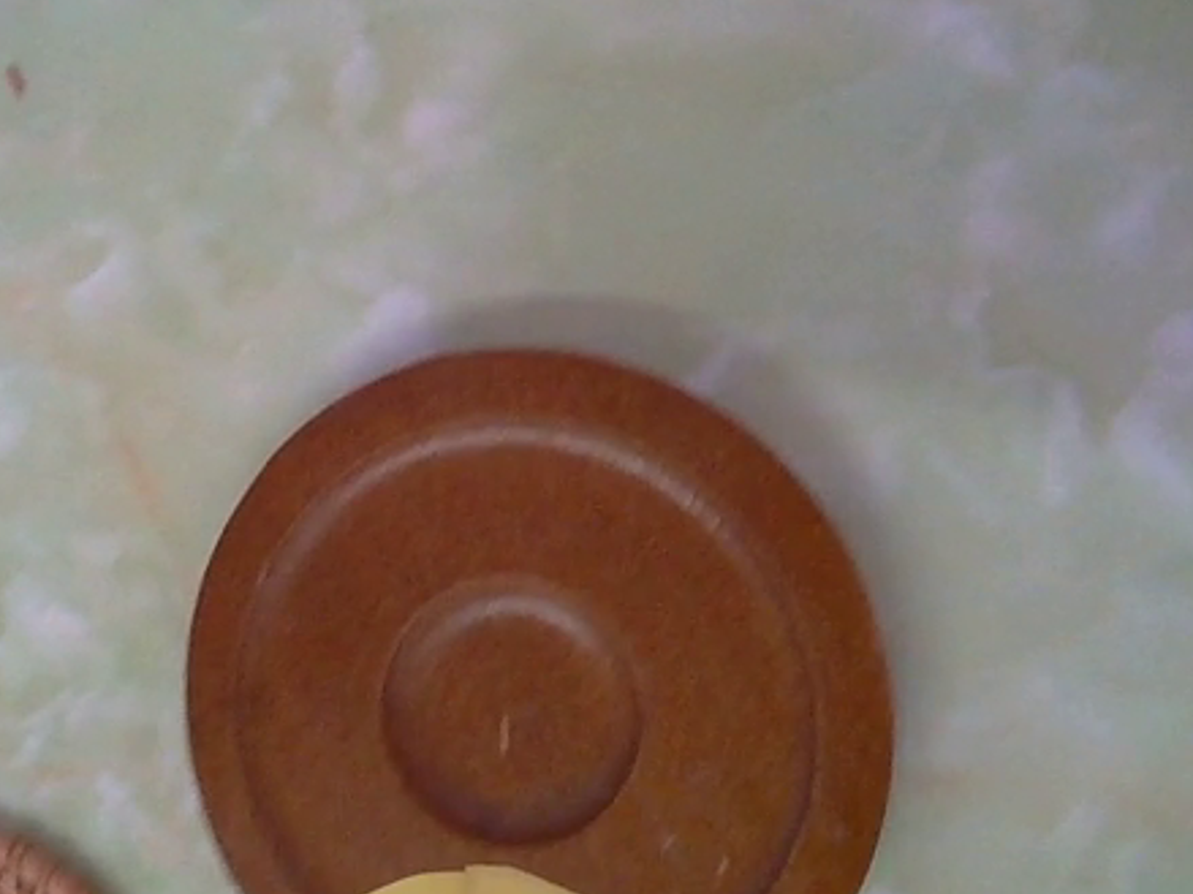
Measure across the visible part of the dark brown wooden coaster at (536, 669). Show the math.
Real size ≈ 10.6 cm
Opposite edges: (195, 619), (888, 686)
Apparent size = √((888 − 195)² + (686 − 619)²) = 696 px
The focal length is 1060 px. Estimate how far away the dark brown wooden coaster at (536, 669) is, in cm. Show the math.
Depth = focal length × real size ÷ apparent size = 1060 × 10.6 ÷ 696 = 16.1 cm
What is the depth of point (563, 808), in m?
0.159
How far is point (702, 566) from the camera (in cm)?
15.2
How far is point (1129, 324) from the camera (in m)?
0.146
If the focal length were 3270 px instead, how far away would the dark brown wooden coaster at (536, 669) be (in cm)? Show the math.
Depth = focal length × real size ÷ apparent size = 3270 × 10.6 ÷ 696 = 49.8 cm
